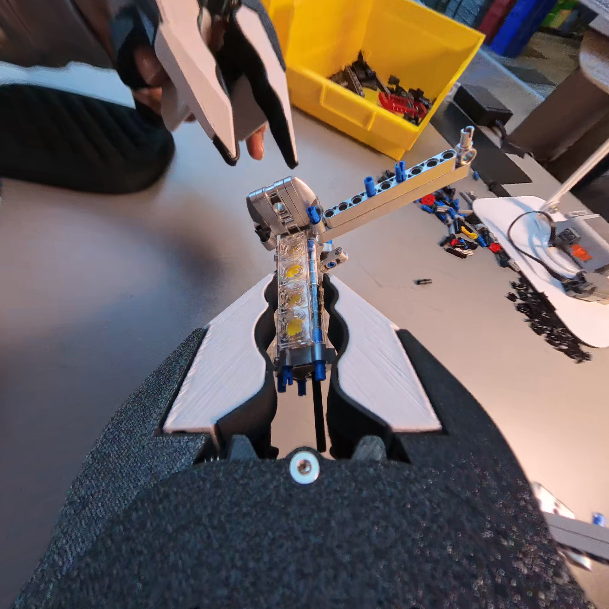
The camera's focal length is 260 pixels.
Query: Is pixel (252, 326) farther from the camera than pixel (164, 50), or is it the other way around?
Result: Pixel (164, 50) is further.
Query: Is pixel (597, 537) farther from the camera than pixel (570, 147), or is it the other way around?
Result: Pixel (570, 147) is further.
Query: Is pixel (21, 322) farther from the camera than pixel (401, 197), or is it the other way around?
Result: Pixel (21, 322) is further.
